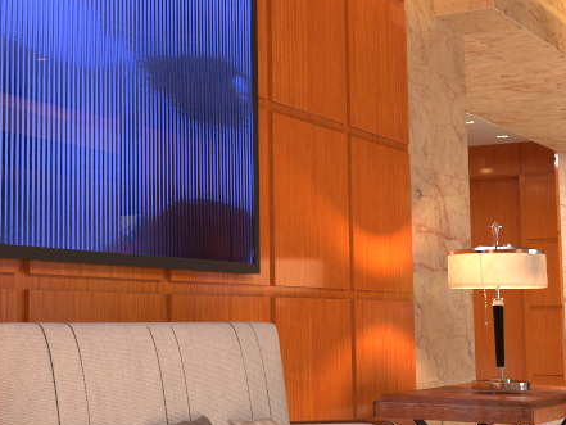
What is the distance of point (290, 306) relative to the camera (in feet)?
16.4

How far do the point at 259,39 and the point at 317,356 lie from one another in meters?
1.45

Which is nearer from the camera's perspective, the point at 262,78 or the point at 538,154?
the point at 262,78

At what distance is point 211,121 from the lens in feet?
14.4

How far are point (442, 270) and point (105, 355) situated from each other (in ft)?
12.2

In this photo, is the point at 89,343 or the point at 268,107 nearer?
the point at 89,343

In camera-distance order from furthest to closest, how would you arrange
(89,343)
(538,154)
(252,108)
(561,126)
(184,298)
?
(538,154)
(561,126)
(252,108)
(184,298)
(89,343)

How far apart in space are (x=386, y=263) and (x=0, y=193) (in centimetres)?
300

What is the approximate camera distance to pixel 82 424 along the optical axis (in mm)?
3193

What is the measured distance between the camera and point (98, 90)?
3.76 m

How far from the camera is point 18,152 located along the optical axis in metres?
3.38

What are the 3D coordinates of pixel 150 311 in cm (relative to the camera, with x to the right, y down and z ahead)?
(-47, 35, 406)

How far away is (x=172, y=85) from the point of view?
417 cm

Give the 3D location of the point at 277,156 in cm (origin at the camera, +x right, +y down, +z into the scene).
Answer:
(-2, -25, 497)

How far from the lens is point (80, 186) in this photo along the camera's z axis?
144 inches

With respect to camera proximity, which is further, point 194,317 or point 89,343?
point 194,317

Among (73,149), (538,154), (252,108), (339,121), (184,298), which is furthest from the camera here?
(538,154)

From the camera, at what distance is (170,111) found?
4.14 metres

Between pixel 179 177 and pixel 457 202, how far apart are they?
3.24m

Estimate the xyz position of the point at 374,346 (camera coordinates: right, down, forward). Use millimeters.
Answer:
(442, 658, 5758)

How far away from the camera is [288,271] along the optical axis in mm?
4997

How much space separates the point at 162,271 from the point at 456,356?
10.4ft

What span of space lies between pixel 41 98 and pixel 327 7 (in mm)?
2321
